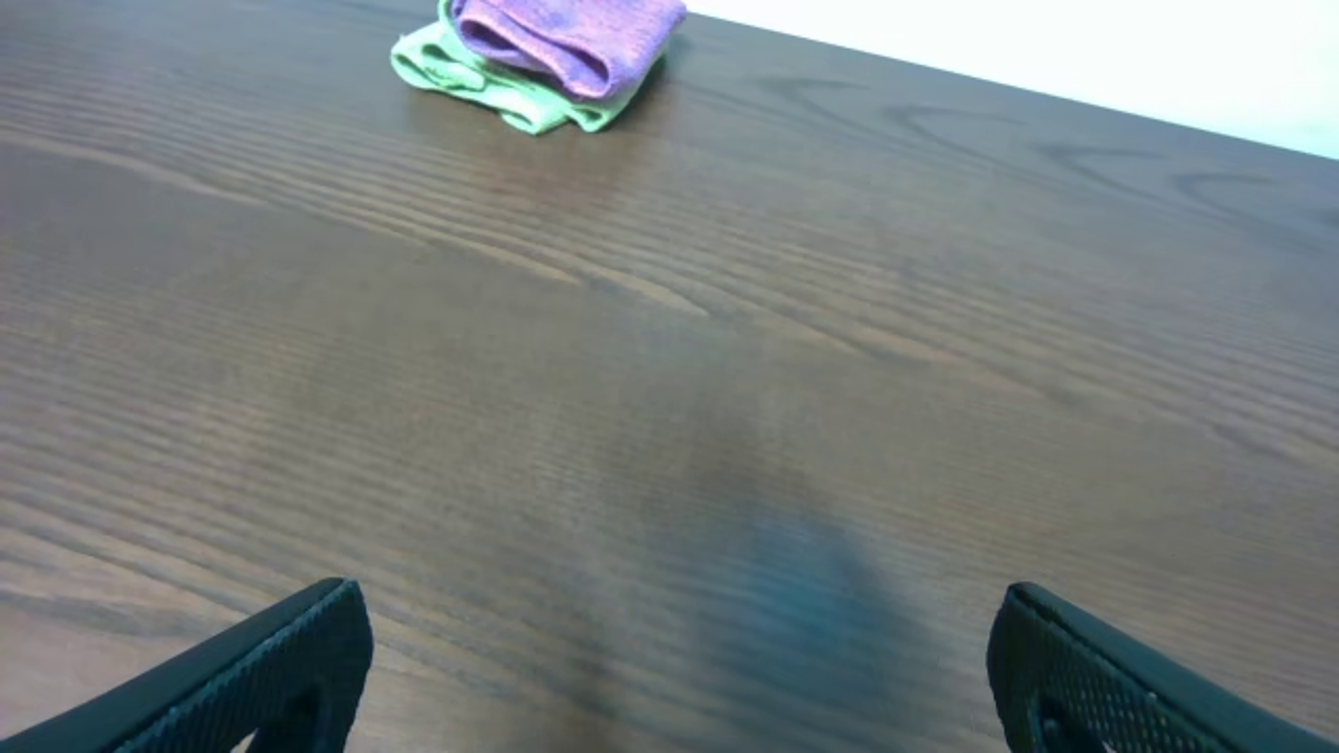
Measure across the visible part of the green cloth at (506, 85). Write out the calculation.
Actual span ≈ 13.5 cm
Opposite edges: (395, 46), (610, 121)
Apparent span = sqrt((610 - 395)^2 + (121 - 46)^2) = 228 px
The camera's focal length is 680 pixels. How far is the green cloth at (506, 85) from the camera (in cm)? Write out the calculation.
Depth = focal length * actual span / apparent span = 680 * 13.5 / 228 = 40.3 cm
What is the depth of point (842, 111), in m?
0.470
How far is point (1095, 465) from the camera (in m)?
0.288
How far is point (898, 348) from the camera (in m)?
0.319
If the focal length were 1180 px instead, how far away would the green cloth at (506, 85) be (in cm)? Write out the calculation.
Depth = focal length * actual span / apparent span = 1180 * 13.5 / 228 = 69.9 cm
